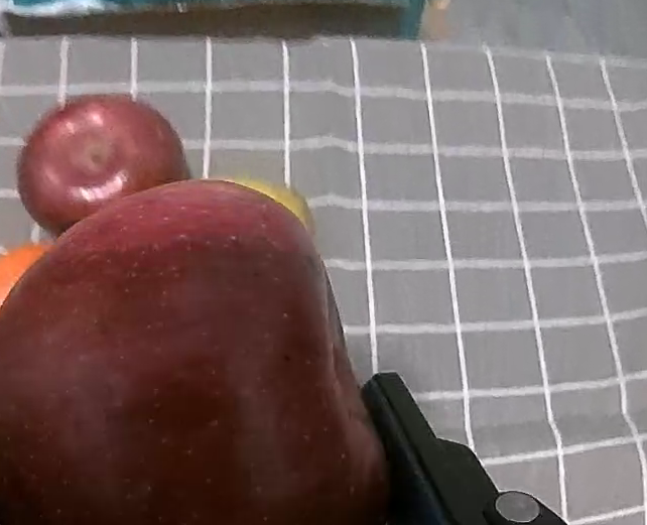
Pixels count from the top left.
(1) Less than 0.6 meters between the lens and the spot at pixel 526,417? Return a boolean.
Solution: true
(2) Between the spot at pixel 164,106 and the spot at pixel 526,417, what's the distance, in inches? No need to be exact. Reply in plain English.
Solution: Measured in 3D, the distance from the spot at pixel 164,106 to the spot at pixel 526,417 is 9 inches.
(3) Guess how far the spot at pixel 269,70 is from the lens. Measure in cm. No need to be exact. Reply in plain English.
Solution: The spot at pixel 269,70 has a depth from the camera of 32 centimeters.
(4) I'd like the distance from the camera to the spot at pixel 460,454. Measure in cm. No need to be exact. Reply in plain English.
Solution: Seen from the camera, the spot at pixel 460,454 lies at a depth of 9 centimeters.
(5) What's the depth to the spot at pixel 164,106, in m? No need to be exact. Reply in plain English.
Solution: The camera is separated from the spot at pixel 164,106 by 0.31 meters.
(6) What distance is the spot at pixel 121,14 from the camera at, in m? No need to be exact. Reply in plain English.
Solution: The spot at pixel 121,14 is at a depth of 0.44 meters.
